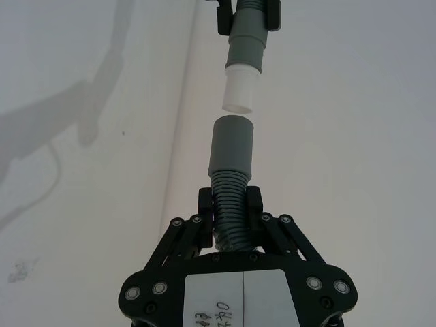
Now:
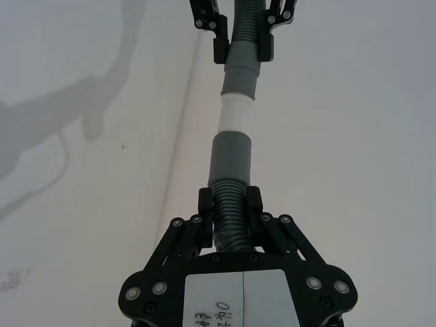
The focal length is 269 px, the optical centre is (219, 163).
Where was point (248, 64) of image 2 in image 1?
[254, 33]
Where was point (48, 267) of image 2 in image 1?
[55, 257]
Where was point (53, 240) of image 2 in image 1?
[58, 229]
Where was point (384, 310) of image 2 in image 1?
[390, 286]
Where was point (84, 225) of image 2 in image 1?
[89, 214]
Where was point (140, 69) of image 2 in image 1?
[137, 51]
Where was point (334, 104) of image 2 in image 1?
[335, 82]
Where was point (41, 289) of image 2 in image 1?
[50, 280]
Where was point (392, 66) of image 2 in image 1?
[394, 40]
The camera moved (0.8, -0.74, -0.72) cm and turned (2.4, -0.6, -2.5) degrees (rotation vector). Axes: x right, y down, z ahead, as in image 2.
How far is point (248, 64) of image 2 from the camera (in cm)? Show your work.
In image 1: (254, 33)
Lens distortion: small
Corrected for the turn = (254, 33) rotated by (-2.4, 0.6, 2.5) degrees = (261, 48)
Shift in y = 48 - 64 = -16 px
Pixels from centre = 48 - 163 = -115 px
Depth = (focal length · move down - pixels from centre · move ahead) / shift = (269 · (-0.74) - (-115) · (-0.72)) / (-16) = (-199.06 - 82.8) / (-16) = -281.86 / (-16) = 17.6 cm
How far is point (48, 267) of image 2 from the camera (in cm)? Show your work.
In image 1: (55, 257)
Lens distortion: small
Corrected for the turn = (55, 257) rotated by (-2.4, 0.6, 2.5) degrees = (52, 262)
Shift in y = 262 - 267 = -5 px, too small to triangulate
Depth ≈ 24.1 cm
